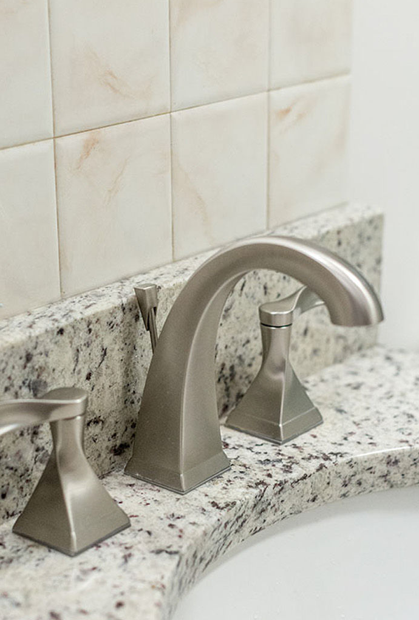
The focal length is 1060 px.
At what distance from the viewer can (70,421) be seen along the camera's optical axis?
78 cm

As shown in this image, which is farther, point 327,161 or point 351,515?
point 327,161

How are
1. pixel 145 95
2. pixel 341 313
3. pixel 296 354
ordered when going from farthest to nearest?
1. pixel 296 354
2. pixel 145 95
3. pixel 341 313

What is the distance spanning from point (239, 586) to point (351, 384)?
0.30m

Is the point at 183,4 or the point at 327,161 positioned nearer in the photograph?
the point at 183,4

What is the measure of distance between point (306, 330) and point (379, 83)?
31cm

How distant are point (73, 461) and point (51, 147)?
25 cm

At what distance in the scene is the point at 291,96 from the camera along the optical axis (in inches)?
42.4

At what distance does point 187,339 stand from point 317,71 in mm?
377

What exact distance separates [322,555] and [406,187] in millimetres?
527

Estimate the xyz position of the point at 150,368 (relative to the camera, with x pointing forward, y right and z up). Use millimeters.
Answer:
(897, -49, -49)

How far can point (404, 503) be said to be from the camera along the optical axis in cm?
98

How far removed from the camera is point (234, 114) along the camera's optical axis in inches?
39.9

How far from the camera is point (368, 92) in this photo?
1.19 metres

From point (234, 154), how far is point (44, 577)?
0.45m

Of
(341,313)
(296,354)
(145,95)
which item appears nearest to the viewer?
(341,313)

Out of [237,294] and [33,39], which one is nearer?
[33,39]

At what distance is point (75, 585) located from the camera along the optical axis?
0.75 metres

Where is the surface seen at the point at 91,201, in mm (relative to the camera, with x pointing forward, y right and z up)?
(895, -98, 91)

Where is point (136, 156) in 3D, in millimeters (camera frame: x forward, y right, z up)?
(925, -63, 132)

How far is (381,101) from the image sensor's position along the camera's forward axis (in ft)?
3.98

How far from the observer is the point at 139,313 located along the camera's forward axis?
0.91 metres

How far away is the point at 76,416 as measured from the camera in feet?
2.56
